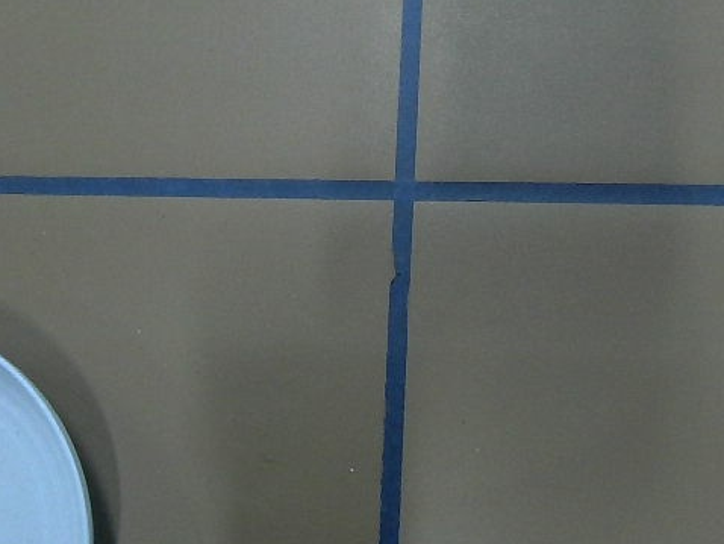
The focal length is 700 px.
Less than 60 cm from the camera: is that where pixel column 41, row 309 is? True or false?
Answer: True
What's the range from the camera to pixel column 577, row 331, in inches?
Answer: Around 13.3 in
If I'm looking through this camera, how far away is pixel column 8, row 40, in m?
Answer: Around 0.398 m
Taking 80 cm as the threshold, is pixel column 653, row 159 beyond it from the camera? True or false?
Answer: False
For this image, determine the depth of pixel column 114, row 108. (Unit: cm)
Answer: Around 38.5 cm
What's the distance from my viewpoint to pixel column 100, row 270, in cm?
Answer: Around 37.7 cm
